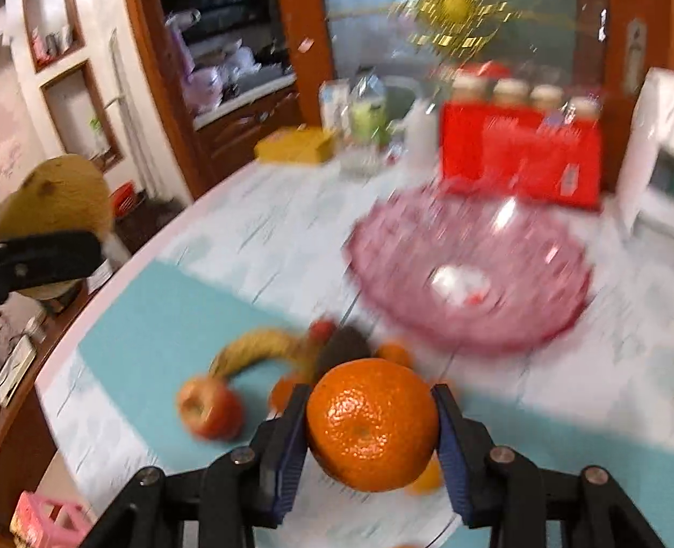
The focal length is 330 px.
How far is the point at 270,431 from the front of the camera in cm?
9.1

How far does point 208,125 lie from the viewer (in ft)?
4.412

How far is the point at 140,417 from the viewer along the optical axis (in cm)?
31.8

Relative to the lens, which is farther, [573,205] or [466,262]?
[573,205]

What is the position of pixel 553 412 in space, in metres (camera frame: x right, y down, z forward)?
(0.205, 0.129, 0.243)

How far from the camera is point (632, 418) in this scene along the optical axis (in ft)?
0.682

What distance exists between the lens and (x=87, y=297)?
117.9cm

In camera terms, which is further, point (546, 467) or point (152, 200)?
point (152, 200)

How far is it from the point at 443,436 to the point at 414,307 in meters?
0.258

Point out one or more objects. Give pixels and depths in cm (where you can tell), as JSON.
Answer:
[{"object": "dark fruit", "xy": [343, 348], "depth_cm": 28.4}, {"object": "pink glass bowl", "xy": [470, 280]}, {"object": "red apple", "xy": [209, 410], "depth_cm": 26.0}, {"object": "banana", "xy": [257, 348], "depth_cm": 33.0}, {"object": "pink crate", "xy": [48, 528]}]

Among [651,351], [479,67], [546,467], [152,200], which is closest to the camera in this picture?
[546,467]

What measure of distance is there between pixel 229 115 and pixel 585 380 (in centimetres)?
166.7

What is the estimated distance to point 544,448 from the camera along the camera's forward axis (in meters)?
0.221

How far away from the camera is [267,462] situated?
0.076 meters

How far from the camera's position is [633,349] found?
0.851 feet

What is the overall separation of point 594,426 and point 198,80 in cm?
174.5

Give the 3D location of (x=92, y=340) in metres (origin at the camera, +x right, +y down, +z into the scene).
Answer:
(-0.414, 0.096, 0.430)

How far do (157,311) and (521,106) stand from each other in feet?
2.090
